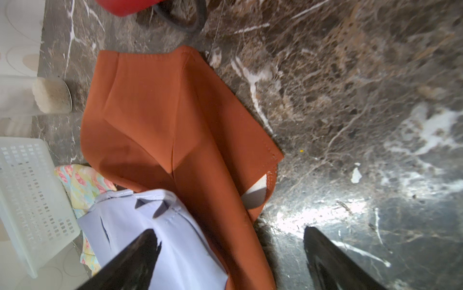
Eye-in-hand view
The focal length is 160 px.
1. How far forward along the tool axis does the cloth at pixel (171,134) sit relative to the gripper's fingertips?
~3.1in
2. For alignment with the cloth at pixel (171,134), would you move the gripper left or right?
Left
